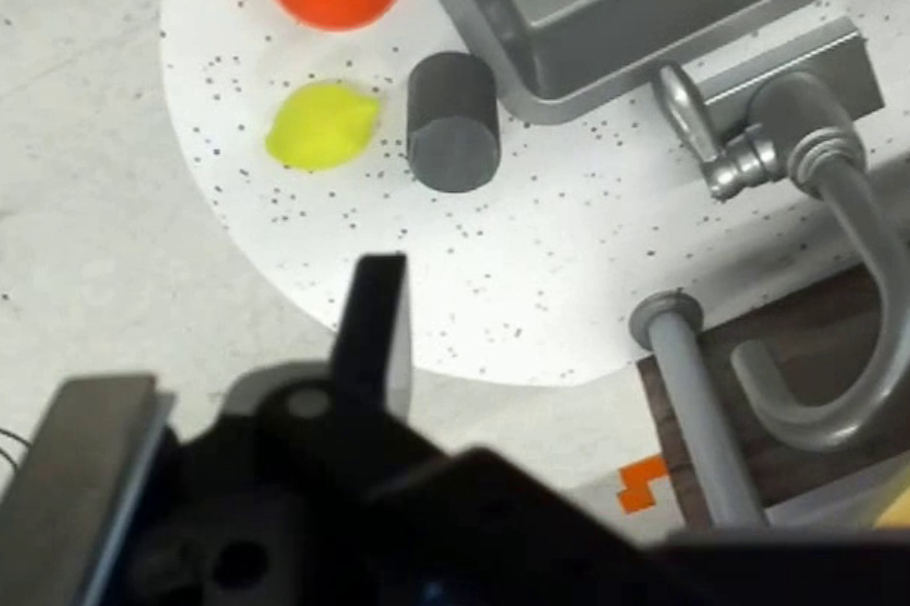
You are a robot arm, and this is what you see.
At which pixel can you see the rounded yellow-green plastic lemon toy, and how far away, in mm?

(322,123), 522 millimeters

